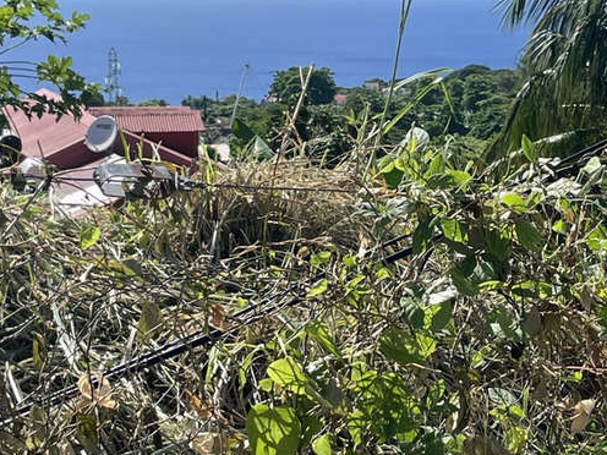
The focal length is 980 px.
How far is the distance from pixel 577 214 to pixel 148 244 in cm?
154

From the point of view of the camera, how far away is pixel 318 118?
4751 mm

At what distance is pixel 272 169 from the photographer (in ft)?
11.3

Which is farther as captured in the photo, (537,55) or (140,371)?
(537,55)

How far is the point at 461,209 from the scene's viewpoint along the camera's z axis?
4.44 ft

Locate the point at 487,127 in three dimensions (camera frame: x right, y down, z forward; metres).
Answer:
(2.97, -1.62, 15.74)

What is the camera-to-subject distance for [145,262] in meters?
1.98

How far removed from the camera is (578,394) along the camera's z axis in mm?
1511

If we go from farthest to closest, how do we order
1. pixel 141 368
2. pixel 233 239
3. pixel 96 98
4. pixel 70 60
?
pixel 96 98 → pixel 70 60 → pixel 233 239 → pixel 141 368

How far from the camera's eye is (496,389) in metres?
1.48

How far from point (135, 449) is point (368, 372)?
606 millimetres

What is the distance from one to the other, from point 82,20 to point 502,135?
570 centimetres

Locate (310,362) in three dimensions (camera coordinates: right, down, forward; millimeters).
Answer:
(10, 190, 1388)

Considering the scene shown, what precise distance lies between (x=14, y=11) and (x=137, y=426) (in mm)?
13384

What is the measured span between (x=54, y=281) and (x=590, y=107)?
9.09 meters

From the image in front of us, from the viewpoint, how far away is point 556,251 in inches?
57.7

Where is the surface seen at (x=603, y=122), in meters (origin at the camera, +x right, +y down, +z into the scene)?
(3.31, -1.17, 10.61)

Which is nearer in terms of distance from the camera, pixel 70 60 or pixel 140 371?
pixel 140 371

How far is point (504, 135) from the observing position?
34.0 ft

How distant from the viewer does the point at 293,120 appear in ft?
11.6

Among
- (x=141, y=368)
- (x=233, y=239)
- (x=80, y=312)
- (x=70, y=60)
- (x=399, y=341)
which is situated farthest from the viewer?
(x=70, y=60)

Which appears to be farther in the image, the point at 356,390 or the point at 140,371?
the point at 140,371

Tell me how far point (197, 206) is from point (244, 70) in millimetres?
585
